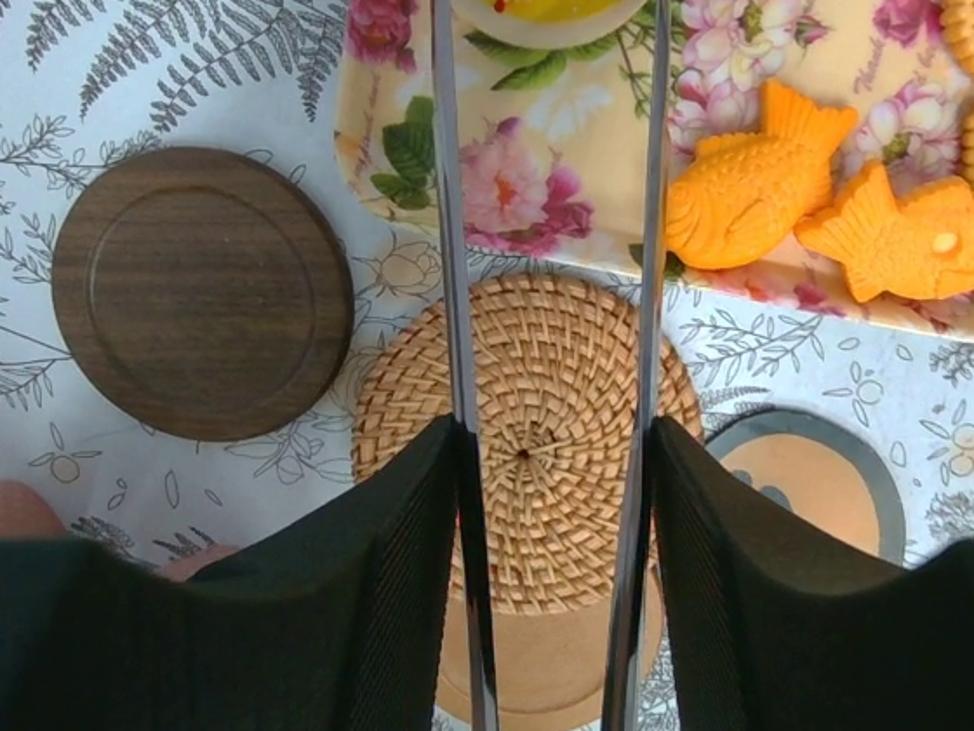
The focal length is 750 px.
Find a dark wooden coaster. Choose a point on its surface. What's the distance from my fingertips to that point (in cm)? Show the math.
Where the fingertips would meet: at (559, 424), depth ≈ 14.9 cm
Dark wooden coaster: at (199, 291), depth ≈ 22.1 cm
Forward = object depth − fingertip depth = 22.1 − 14.9 = 7.2 cm
Right of the fingertips ≈ -10.8 cm
Down from the fingertips ≈ -3.0 cm
Total distance = √(forward² + right² + down²) = √(7.2² + (-10.8)² + (-3.0)²) = 13.3 cm
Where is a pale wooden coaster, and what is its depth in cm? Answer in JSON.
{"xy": [543, 672], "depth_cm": 25.2}
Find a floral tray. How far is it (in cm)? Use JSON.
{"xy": [402, 150], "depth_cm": 21.5}
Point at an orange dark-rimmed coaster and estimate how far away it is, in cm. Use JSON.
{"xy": [813, 488], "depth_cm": 24.3}
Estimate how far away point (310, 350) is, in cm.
22.5
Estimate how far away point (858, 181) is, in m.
0.197
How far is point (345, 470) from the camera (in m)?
0.242
